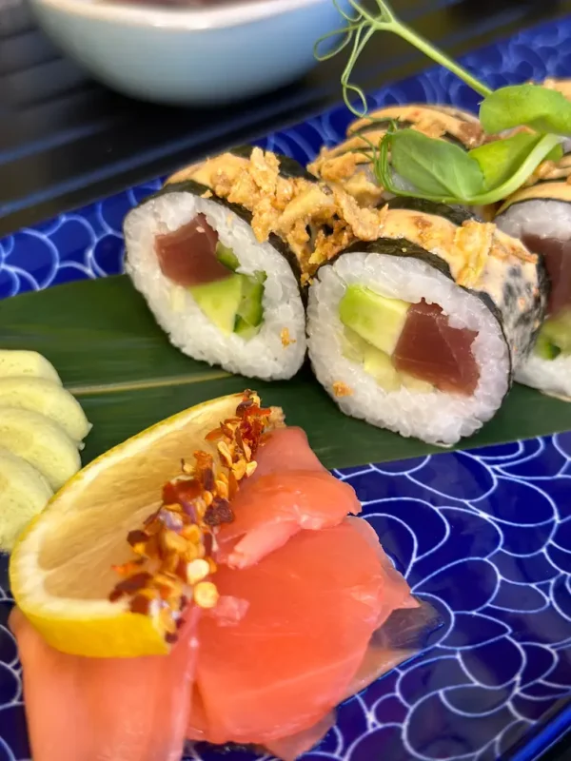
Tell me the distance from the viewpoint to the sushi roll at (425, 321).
The camera sees the sushi roll at (425, 321) at a depth of 24.2 centimeters.
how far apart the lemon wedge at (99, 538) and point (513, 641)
In the real scene, the lemon wedge at (99, 538) and point (513, 641) are separated by 7.8 centimeters, point to point.
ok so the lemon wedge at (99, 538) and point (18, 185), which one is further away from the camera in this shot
Of the lemon wedge at (99, 538) and point (18, 185), the one sitting further away is point (18, 185).
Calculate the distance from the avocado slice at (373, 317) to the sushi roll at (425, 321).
In the real scene, the avocado slice at (373, 317) and the sushi roll at (425, 321) are separated by 1.2 centimeters, point to point.
